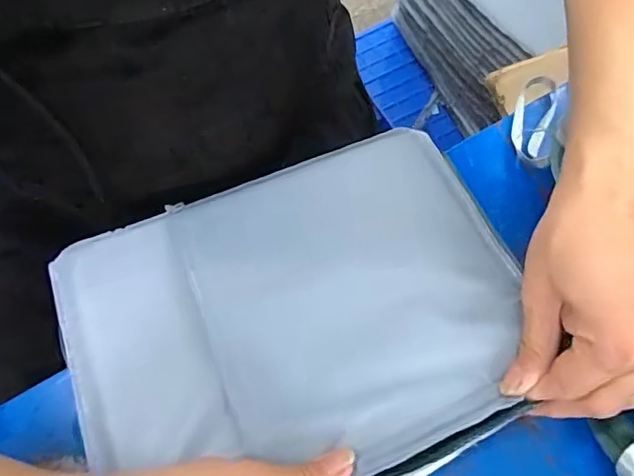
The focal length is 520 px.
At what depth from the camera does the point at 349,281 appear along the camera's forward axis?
37.0 cm

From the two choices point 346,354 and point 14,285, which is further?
point 14,285

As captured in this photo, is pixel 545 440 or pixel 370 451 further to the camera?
pixel 545 440

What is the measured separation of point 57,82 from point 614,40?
12.18 inches

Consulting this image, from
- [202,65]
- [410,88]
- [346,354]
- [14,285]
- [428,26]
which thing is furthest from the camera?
[410,88]

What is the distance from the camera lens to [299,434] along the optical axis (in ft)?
1.070

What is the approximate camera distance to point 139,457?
32.1cm

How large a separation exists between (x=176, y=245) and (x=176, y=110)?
95mm

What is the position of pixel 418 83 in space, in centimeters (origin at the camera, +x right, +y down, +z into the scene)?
(17.3, -26.3, 85.4)

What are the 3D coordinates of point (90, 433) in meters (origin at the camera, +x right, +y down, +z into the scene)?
(-0.135, 0.117, 0.326)

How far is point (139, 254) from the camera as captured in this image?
0.374 meters

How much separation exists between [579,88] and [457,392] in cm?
19.9

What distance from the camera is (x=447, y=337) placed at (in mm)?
339

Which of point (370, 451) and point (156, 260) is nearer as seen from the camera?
point (370, 451)

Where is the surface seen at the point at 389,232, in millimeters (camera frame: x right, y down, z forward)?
(54, -5, 383)

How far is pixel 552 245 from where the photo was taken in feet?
0.934

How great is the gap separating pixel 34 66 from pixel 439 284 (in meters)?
0.274

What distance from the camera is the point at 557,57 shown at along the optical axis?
1.482ft

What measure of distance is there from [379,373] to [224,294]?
11.7 cm

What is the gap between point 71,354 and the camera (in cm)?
34.5

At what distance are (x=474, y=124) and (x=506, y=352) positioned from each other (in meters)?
0.531

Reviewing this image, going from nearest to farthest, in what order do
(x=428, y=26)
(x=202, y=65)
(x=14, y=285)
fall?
(x=202, y=65) < (x=14, y=285) < (x=428, y=26)

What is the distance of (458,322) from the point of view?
34.0cm
